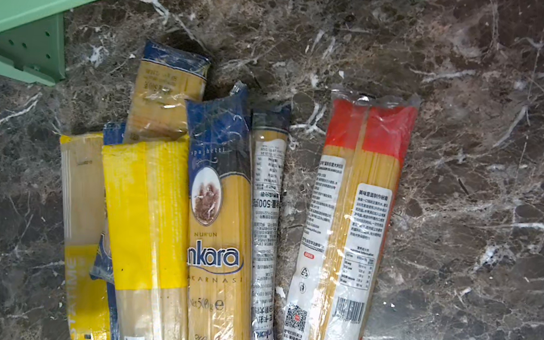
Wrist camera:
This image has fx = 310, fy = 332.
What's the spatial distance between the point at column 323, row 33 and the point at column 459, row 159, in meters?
0.193 m
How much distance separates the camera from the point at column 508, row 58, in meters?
0.287 m
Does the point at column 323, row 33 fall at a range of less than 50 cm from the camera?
yes
